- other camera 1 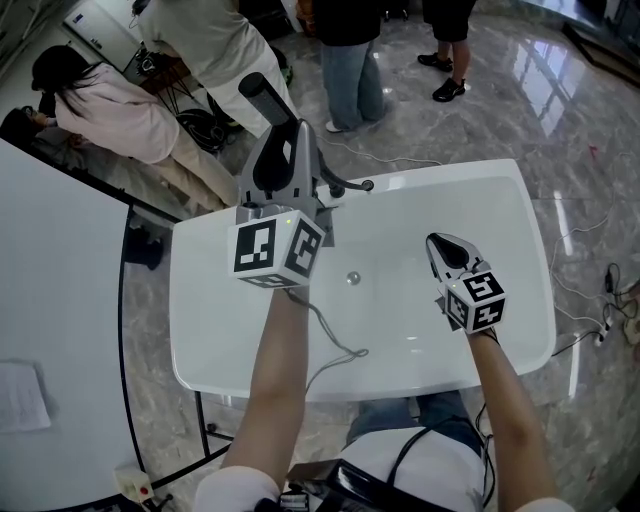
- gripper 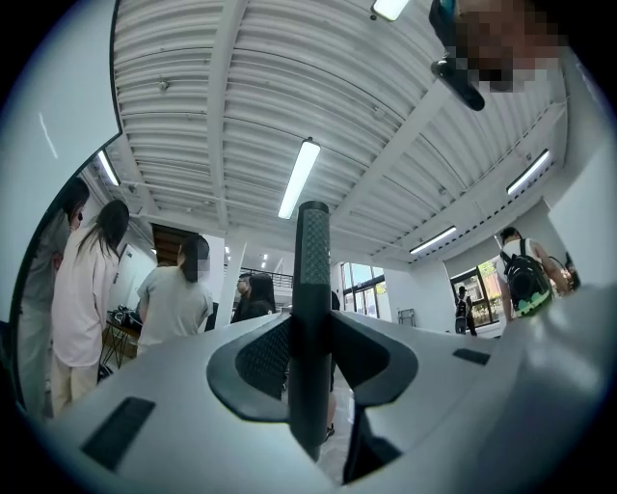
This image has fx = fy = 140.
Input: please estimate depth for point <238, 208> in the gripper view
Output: 2.35 m
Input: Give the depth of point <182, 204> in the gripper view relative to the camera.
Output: 2.15 m
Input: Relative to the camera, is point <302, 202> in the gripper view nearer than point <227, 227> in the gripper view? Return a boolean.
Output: True
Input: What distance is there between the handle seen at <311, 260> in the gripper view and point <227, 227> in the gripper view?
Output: 2.94 m
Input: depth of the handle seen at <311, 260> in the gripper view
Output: 0.10 m
